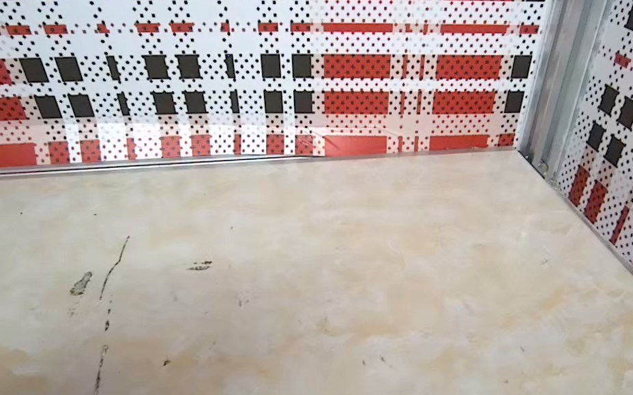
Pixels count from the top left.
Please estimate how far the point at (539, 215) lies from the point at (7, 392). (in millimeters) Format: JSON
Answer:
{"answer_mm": 376}
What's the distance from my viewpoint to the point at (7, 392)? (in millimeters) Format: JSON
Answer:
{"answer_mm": 244}
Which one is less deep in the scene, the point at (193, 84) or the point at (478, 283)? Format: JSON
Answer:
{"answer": "point at (478, 283)"}
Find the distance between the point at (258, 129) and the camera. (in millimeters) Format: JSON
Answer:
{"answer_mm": 506}
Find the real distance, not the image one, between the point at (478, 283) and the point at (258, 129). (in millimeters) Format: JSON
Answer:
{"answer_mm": 293}
